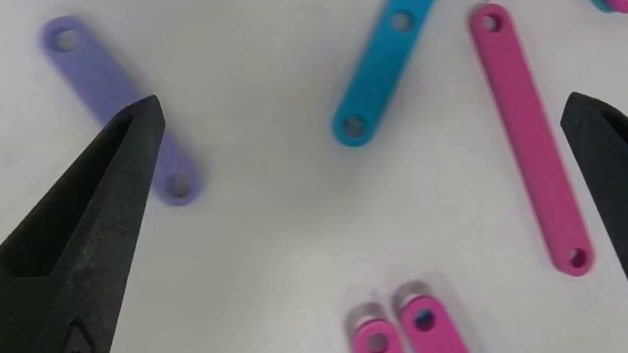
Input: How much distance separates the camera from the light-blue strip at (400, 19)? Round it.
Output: Approx. 9 inches
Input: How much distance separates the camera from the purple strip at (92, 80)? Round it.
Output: Approx. 8 inches
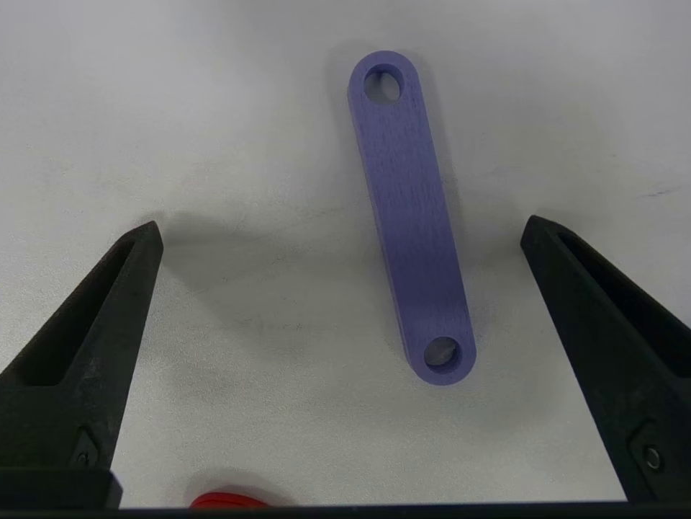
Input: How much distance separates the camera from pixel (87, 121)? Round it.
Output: Approx. 5 inches
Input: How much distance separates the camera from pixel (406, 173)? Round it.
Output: Approx. 5 inches
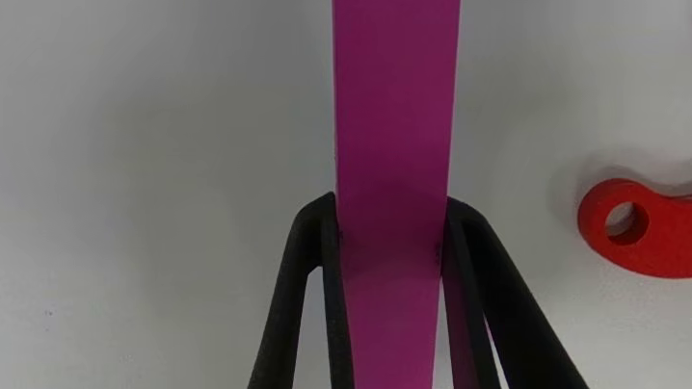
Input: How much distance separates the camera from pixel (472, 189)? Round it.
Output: Approx. 6 inches
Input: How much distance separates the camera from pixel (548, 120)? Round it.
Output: Approx. 6 inches
